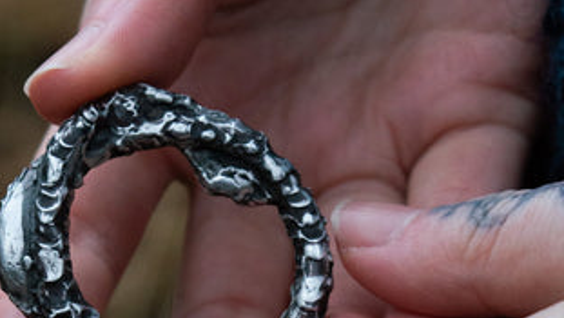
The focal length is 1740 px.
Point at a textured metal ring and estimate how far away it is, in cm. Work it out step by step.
Pixel: (222, 177)
Endpoints: (11, 184), (323, 311)
Size in pixels = sqrt((323 - 11)^2 + (311 - 184)^2) = 337 px
Physical size ≈ 5.2 cm
Depth = focal length * physical size / size in pixels = 1740 * 5.2 / 337 = 26.8 cm
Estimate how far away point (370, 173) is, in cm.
30.2
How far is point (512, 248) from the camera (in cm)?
24.7
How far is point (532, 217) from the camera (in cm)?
24.6
